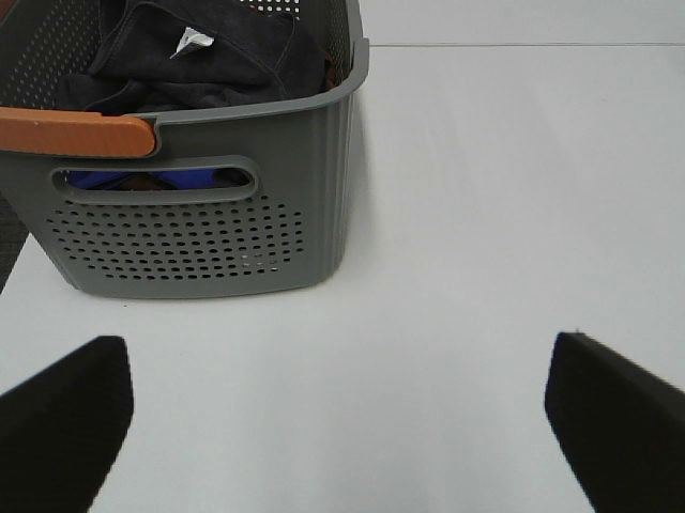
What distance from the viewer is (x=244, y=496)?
338 mm

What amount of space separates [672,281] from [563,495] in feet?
0.713

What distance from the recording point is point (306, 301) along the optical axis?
43.4cm

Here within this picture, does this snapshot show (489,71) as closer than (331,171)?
No

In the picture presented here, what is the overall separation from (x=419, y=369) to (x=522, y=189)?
0.227m

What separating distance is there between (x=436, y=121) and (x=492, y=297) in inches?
9.38

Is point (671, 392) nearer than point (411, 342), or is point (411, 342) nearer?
point (671, 392)

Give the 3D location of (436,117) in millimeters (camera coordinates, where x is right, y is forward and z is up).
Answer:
(108, 600, 132)

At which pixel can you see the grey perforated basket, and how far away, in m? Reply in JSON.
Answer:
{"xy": [194, 229], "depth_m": 0.362}

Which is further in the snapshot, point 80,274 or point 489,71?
point 489,71

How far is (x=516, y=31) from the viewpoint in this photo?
725 millimetres

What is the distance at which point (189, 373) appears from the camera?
1.286 feet

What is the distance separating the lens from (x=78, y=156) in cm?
29.6

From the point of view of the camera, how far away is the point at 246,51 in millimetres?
456

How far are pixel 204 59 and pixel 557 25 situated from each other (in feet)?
1.703

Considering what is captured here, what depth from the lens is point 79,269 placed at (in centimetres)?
40.0

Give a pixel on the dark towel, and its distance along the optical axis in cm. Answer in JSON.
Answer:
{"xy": [204, 59], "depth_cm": 45.8}

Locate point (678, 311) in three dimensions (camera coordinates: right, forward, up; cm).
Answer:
(27.2, 43.0, -6.3)

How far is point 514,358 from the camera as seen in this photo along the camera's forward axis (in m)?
0.401

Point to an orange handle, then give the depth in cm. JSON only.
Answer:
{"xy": [75, 133], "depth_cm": 28.2}
